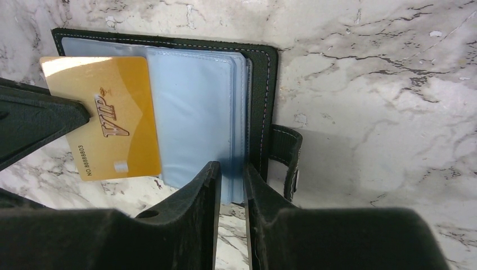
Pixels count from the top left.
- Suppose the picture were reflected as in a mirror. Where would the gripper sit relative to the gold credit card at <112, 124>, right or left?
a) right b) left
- b
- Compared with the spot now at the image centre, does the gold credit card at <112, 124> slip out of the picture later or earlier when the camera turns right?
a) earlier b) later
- a
